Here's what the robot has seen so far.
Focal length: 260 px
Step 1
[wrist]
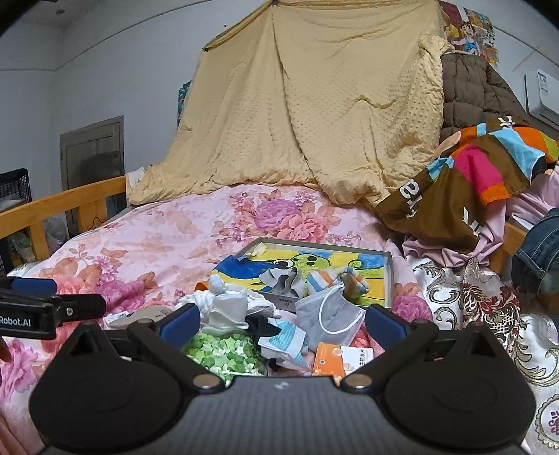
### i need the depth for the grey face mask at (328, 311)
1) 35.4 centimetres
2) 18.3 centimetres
1) 35.4 centimetres

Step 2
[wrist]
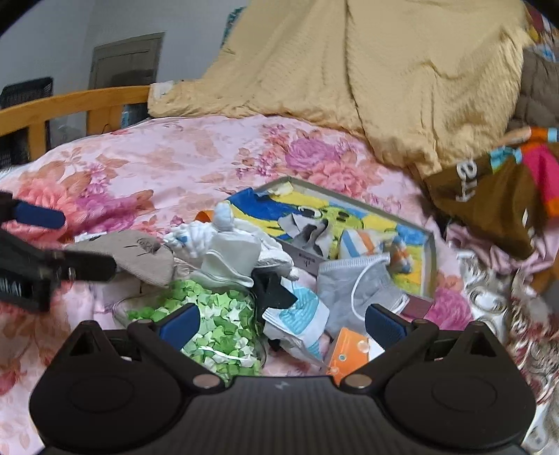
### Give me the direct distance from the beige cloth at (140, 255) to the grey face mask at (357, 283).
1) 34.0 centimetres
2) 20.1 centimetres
2) 20.1 centimetres

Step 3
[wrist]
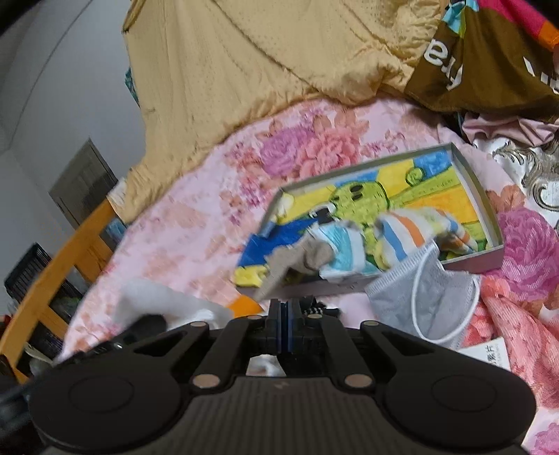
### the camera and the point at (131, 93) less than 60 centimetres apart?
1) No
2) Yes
1) No

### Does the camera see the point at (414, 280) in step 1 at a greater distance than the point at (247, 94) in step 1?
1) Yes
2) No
2) No

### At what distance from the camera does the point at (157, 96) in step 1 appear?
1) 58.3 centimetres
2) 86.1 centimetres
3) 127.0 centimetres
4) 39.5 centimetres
3) 127.0 centimetres

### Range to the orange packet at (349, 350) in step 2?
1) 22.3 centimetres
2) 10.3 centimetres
1) 22.3 centimetres

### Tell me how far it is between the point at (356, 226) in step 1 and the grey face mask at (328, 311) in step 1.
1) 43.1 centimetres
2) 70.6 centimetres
1) 43.1 centimetres

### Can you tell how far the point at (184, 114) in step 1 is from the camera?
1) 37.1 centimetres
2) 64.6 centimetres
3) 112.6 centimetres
3) 112.6 centimetres

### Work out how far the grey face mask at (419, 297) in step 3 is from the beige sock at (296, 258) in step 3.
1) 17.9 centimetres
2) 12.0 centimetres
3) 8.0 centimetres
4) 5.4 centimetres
2) 12.0 centimetres

